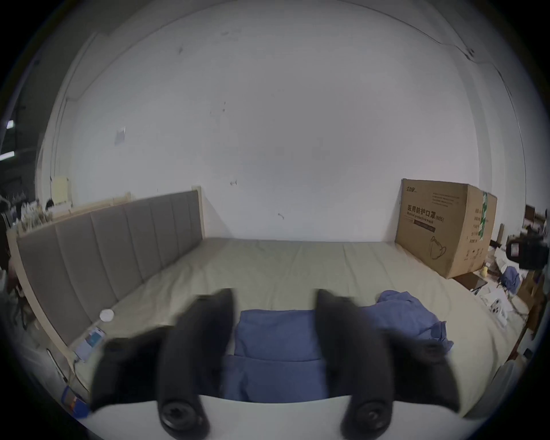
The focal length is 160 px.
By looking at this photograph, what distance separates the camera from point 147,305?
0.415 meters

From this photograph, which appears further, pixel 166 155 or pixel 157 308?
pixel 166 155

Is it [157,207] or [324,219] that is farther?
[324,219]

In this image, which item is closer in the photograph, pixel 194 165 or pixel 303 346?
pixel 303 346

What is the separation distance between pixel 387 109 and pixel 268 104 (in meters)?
0.904

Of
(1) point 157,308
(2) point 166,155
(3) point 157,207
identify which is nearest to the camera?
(1) point 157,308

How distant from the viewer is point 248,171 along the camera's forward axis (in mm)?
1068

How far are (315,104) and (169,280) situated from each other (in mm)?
1338

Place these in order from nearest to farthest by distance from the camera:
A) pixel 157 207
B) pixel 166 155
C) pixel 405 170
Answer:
pixel 157 207
pixel 405 170
pixel 166 155

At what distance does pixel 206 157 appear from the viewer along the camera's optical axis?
41.86 inches

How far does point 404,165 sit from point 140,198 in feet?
7.434

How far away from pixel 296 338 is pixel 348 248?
29.42 inches

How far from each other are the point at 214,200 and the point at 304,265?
2.549ft

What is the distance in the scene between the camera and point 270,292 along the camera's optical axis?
571 mm

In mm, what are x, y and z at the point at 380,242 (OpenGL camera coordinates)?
(790, -164, -1059)

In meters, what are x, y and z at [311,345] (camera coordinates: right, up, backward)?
(0.094, -0.324, -0.336)

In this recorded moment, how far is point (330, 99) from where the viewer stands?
0.889 meters

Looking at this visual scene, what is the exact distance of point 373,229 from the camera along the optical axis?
3.551 feet

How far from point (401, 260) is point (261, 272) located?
81.1 cm

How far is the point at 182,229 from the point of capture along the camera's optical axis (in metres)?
0.878

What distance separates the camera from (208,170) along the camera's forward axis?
108.6 centimetres

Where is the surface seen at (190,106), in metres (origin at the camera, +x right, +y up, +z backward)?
(-0.677, 0.904, -0.971)

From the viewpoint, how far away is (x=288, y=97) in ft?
2.998
